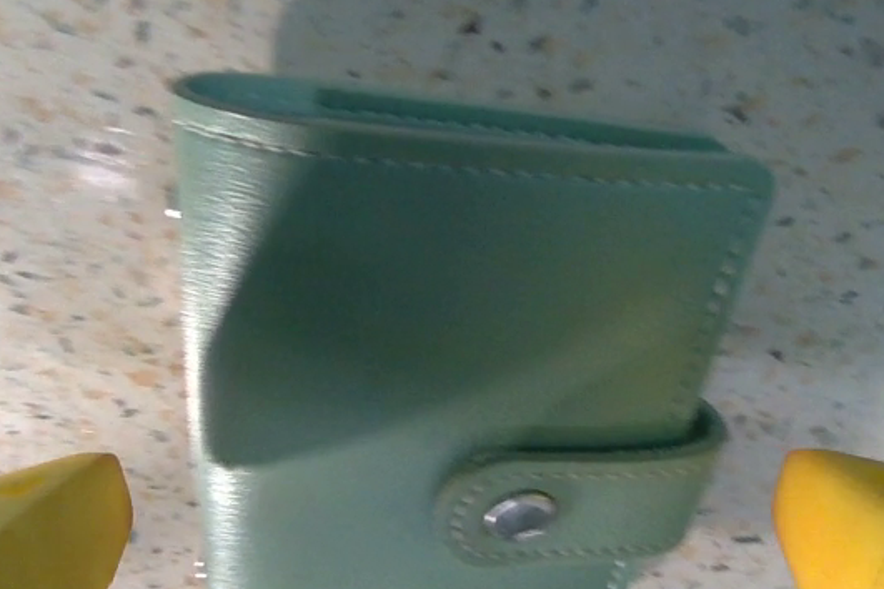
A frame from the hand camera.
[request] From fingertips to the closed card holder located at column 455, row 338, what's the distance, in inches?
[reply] 1.3in
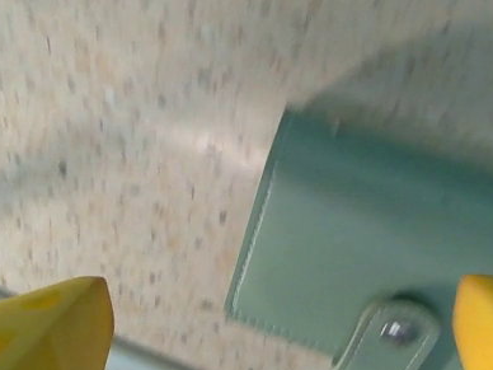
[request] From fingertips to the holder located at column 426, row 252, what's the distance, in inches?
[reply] 2.9in
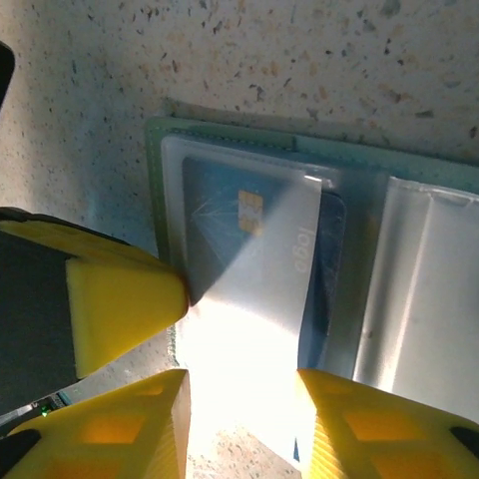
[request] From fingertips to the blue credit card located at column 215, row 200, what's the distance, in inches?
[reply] 2.0in
